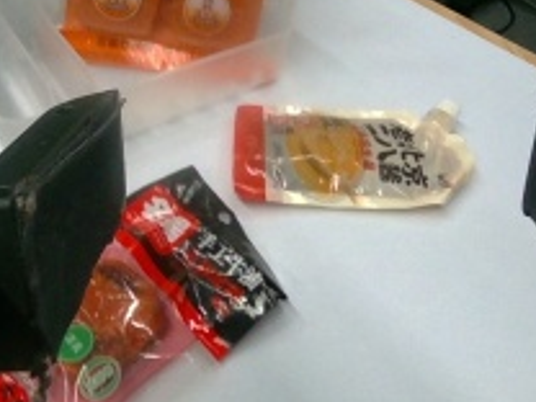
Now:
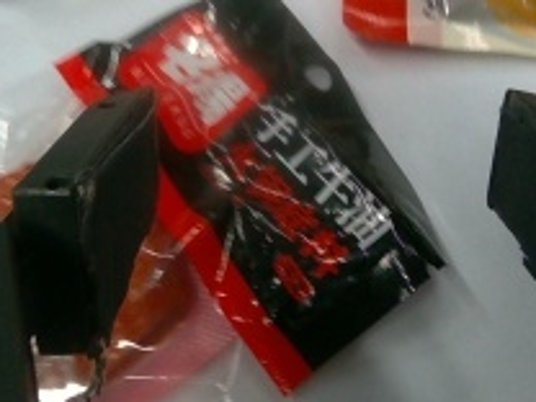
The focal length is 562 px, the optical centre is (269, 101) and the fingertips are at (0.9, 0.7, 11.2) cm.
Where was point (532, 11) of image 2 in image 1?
[323, 185]
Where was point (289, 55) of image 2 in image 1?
[209, 207]
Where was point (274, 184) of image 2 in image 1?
[208, 267]
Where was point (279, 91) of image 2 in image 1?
[206, 224]
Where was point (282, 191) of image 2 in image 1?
[212, 270]
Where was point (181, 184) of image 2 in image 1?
[162, 269]
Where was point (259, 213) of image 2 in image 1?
[202, 280]
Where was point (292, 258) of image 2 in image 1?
[218, 297]
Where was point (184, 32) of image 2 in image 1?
[154, 195]
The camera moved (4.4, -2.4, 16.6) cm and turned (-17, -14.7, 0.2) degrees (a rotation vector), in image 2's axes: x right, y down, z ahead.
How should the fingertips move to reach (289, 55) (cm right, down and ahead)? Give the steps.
Same point in image 1: (209, 207)
Lens distortion: small
With the camera's turn undone = (209, 207) rotated by (17, 14.7, -0.2) degrees = (355, 38)
Parallax in x = 355 - 289 = 66 px
Pixels from centre = 355 - 269 = 86 px
Depth = (focal length * move right - pixels from centre * move ahead) / parallax = (562 * 4.4 - 86 * 16.6) / 66 = (2472.8 - 1427.6) / 66 = 1045.2 / 66 = 15.8 cm
Right of the camera = (x - centre x) * depth / focal length = (289 - 269) * 15.8 / 562 = 0.6 cm
Down from the camera = (y - centre y) * depth / focal length = (55 - 101) * 15.8 / 562 = -1.3 cm
Offset = (right, down, depth) - fingertips = (0.6, -1.3, 15.8) - (0.9, 0.7, 11.2) = (-0.3, -2.0, 4.6) cm
Between the fingers? no
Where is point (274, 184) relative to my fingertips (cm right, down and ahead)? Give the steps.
Same point in image 1: (208, 267)
Lens distortion: small
With the camera's turn undone = (208, 267) rotated by (17, 14.7, -0.2) degrees = (354, 95)
Parallax in y = 95 - 184 = -89 px
Pixels from centre = 95 - 101 = -6 px
Depth = (focal length * move down - pixels from centre * move ahead) / parallax = (562 * (-2.4) - (-6) * 16.6) / (-89) = (-1348.8 - (-99.6)) / (-89) = -1249.2 / (-89) = 14.0 cm
Right of the camera = (x - centre x) * depth / focal length = (274 - 269) * 14.0 / 562 = 0.1 cm
Down from the camera = (y - centre y) * depth / focal length = (184 - 101) * 14.0 / 562 = 2.1 cm
Offset = (right, down, depth) - fingertips = (0.1, 2.1, 14.0) - (0.9, 0.7, 11.2) = (-0.8, 1.4, 2.8) cm
Between the fingers? no
